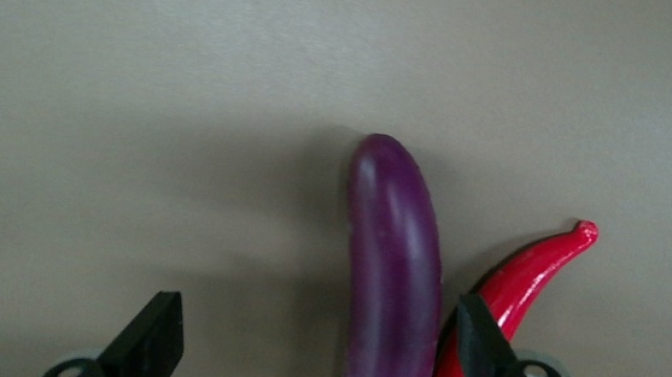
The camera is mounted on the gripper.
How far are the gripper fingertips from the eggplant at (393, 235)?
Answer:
5 cm in a straight line.
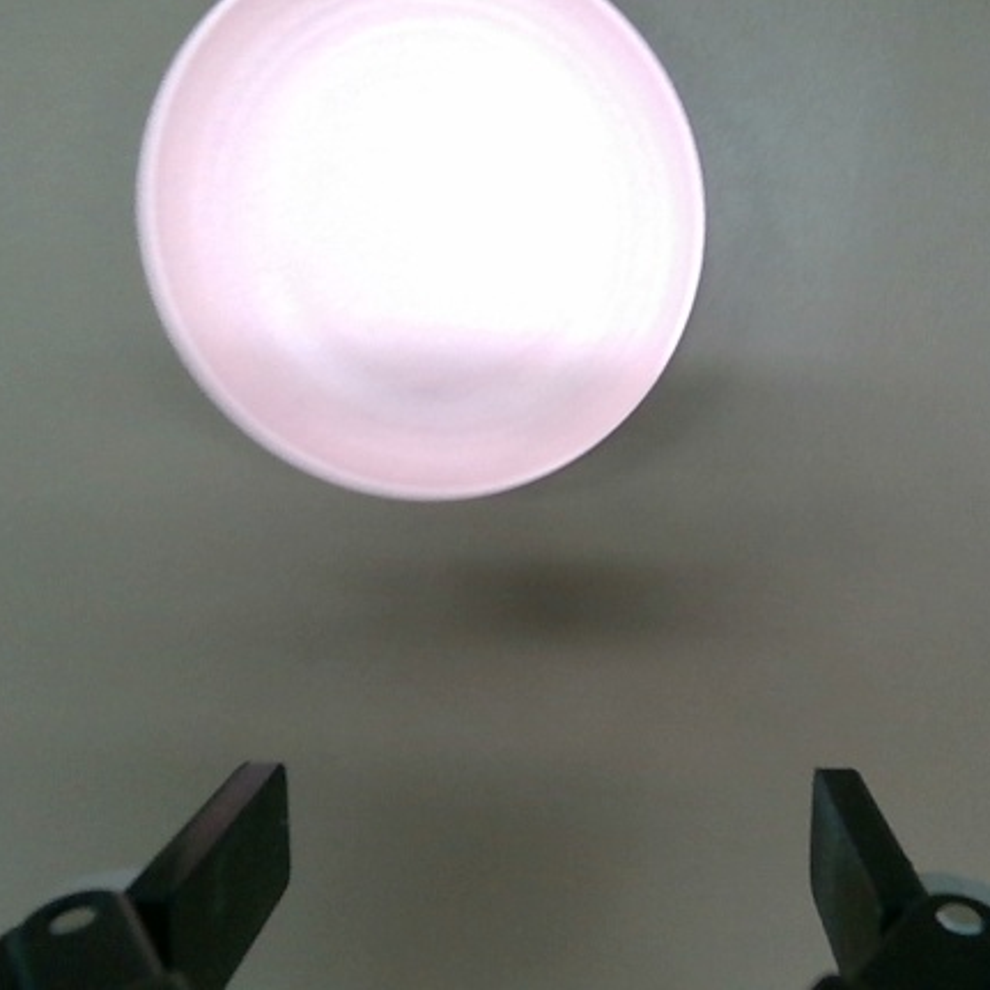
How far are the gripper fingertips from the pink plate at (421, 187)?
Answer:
23 cm in a straight line.
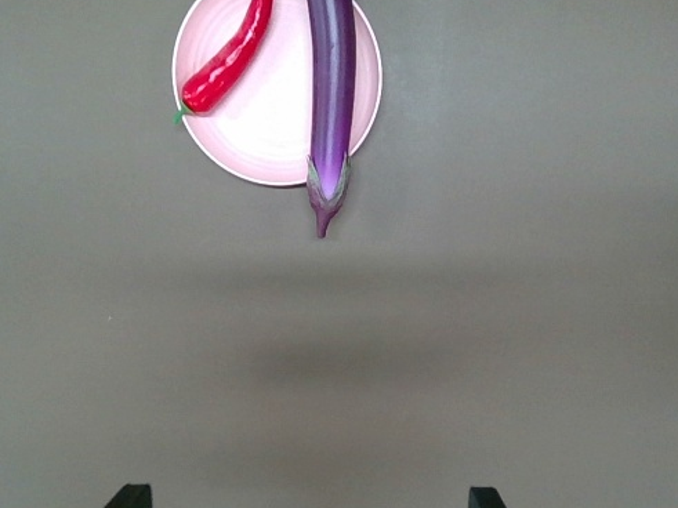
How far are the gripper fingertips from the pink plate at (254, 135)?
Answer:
43 cm in a straight line.
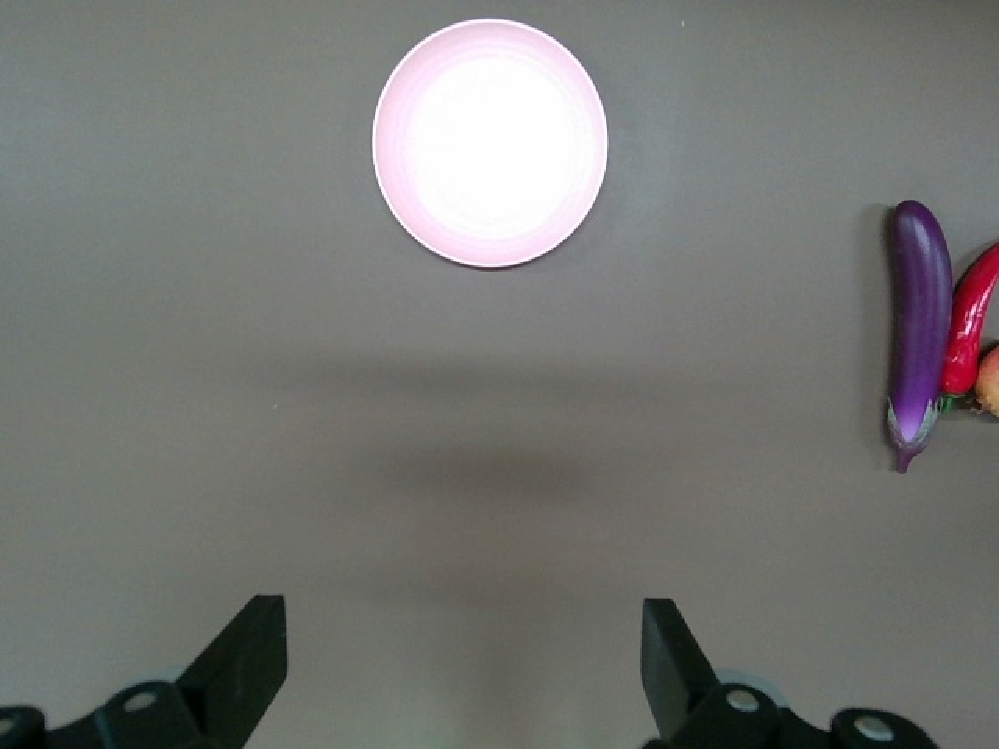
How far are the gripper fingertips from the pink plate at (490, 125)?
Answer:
45 cm in a straight line.
